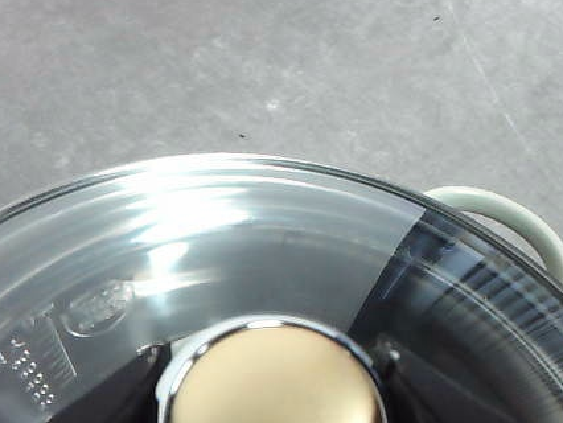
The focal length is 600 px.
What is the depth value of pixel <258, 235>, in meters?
approximately 0.212 m
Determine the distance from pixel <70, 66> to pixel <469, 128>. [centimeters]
approximately 30.1 cm
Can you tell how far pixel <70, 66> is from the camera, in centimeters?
approximately 45.9 cm
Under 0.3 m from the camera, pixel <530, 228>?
yep
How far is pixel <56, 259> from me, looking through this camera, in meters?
approximately 0.194 m
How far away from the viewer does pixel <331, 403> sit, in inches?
approximately 4.3 in
